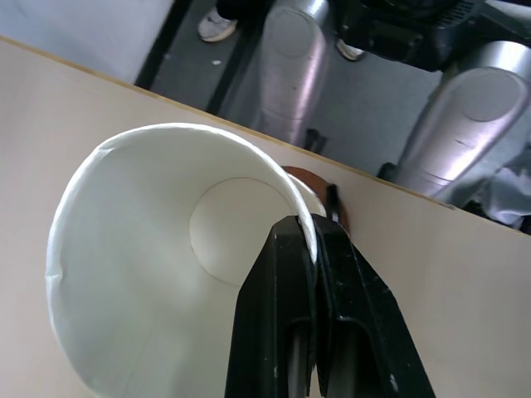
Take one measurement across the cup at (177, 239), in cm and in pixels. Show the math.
Physical span: about 7.9 cm
Edge pixels: (82, 380), (245, 141)
Span in the image = sqrt((245 - 82)^2 + (380 - 141)^2) = 289 px
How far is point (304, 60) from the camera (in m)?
0.42
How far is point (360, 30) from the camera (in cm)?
36.5
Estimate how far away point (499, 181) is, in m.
0.75
